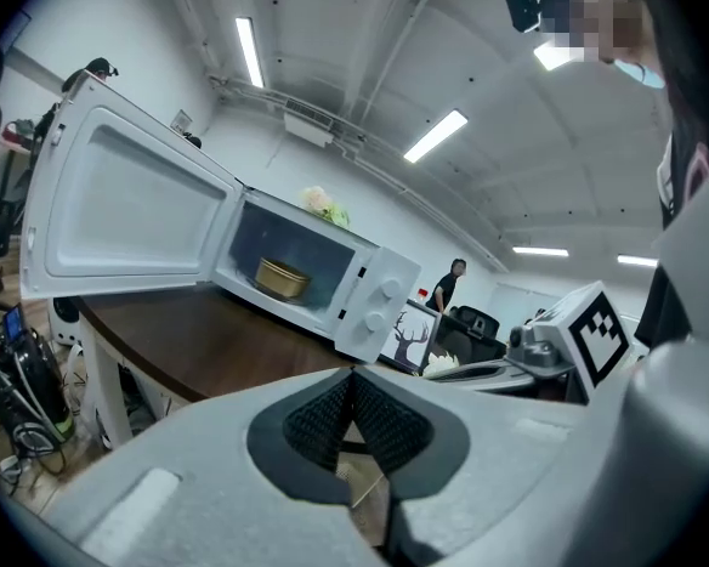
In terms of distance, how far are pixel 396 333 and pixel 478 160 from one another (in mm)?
3858

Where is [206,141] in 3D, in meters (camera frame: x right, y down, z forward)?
(-3.121, -2.959, 2.614)

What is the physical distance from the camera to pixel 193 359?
7.06 inches

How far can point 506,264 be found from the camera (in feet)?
13.865

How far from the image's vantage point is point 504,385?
9.8 cm

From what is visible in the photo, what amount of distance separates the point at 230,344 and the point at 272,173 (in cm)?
395.3

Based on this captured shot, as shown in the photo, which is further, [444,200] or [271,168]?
[444,200]

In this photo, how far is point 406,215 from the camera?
3817 mm

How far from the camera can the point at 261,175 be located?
3093 millimetres

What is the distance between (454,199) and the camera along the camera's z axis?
3555mm

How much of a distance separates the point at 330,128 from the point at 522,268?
5.688 m

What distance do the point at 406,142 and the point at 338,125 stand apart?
1330mm

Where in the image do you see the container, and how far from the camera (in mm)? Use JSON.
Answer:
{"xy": [281, 277], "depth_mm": 395}

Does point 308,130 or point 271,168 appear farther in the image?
point 271,168

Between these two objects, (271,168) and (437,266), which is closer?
(271,168)

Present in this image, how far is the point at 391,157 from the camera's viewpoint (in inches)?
118.94

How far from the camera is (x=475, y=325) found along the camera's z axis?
3.210 ft

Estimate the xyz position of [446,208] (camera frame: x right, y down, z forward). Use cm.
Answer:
(200.3, -164.2, 357.3)
